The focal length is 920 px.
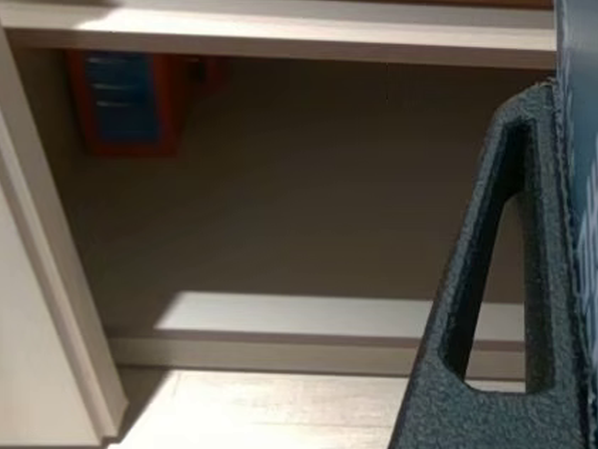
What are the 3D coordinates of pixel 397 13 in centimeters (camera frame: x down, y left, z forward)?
(-17.0, -7.9, 73.1)

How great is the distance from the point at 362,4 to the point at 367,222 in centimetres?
38.6

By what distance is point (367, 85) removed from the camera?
1.254 meters

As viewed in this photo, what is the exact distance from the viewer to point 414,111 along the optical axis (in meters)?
1.210

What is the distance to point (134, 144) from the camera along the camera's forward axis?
1.174 m

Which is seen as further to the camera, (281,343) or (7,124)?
(281,343)

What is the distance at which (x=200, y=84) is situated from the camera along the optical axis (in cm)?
125.6

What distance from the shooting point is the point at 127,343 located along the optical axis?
3.354 feet

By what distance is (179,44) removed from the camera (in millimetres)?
745

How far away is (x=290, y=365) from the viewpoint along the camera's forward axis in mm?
1017

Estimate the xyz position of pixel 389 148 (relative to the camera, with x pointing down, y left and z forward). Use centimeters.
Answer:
(-9.7, -11.7, 116.3)

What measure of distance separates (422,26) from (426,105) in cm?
50.1

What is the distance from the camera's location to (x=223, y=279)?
1.050 meters

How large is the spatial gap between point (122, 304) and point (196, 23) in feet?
1.295

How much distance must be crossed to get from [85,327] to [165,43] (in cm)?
28.3

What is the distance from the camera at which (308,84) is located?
127.1 centimetres

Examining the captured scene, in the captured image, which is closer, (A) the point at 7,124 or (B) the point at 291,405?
(A) the point at 7,124

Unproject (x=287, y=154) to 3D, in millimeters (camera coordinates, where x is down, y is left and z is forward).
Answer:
(-90, 11, 1178)

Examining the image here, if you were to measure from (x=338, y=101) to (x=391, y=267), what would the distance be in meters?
0.302

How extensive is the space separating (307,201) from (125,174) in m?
0.227
